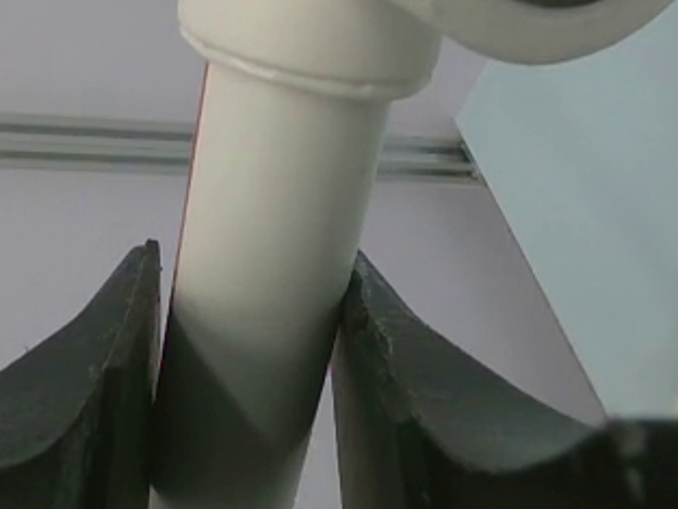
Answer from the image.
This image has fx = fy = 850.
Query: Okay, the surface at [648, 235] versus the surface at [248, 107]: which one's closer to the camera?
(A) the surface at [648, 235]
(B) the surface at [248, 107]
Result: B
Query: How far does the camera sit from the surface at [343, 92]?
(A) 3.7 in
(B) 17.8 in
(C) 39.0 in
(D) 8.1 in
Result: A
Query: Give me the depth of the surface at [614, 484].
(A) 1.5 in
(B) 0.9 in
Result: A
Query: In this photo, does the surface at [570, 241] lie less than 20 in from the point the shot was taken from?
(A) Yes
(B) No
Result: B
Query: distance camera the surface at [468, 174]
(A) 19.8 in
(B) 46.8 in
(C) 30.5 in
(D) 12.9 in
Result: C
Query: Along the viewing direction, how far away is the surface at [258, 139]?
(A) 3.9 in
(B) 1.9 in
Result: A
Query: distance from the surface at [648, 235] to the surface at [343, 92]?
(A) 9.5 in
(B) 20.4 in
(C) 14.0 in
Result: B
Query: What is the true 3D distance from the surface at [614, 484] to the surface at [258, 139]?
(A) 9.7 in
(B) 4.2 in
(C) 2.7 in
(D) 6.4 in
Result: C
